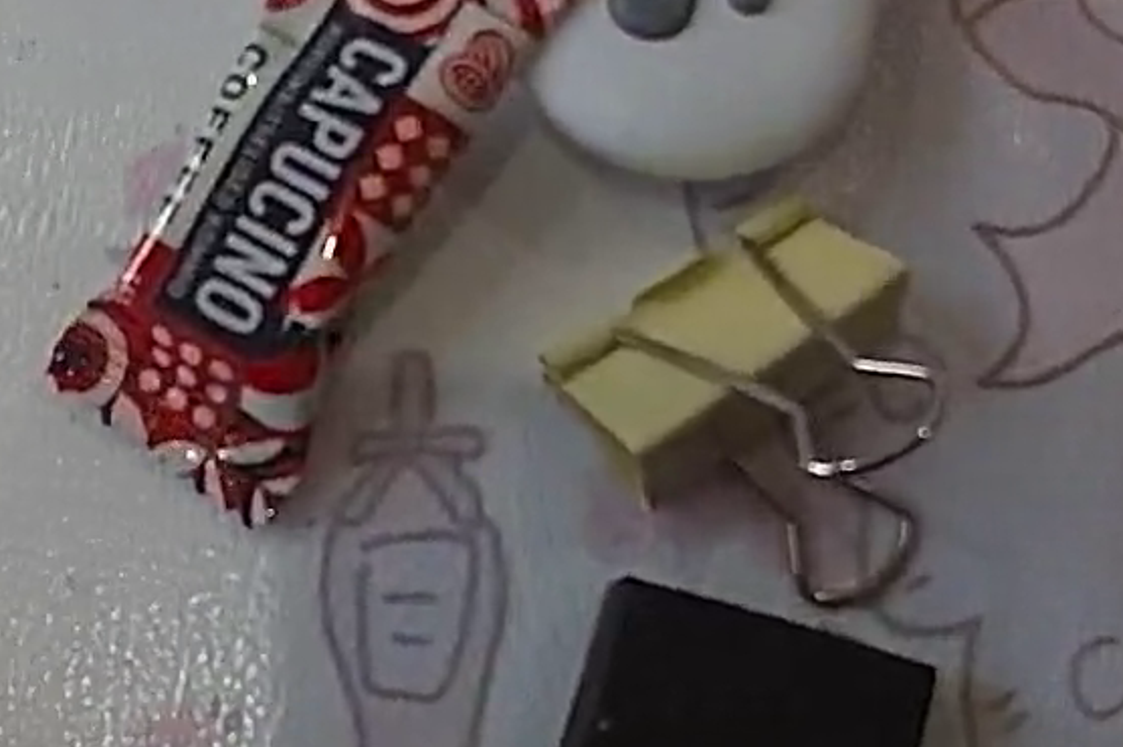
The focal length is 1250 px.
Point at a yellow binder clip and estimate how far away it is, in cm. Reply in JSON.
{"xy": [724, 354], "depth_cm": 11.2}
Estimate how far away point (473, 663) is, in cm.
11.8
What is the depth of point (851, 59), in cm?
11.6
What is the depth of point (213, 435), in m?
0.117
